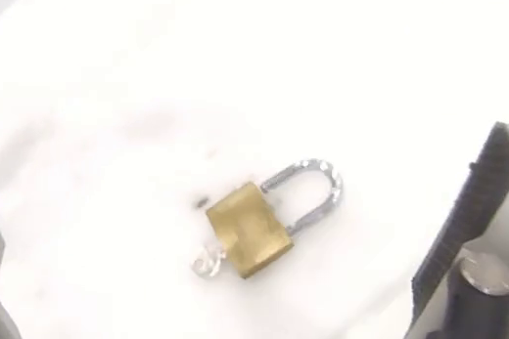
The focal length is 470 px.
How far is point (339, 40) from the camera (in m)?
0.314
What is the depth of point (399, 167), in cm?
25.9
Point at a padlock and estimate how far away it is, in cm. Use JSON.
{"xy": [249, 230], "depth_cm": 25.9}
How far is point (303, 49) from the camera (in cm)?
32.0
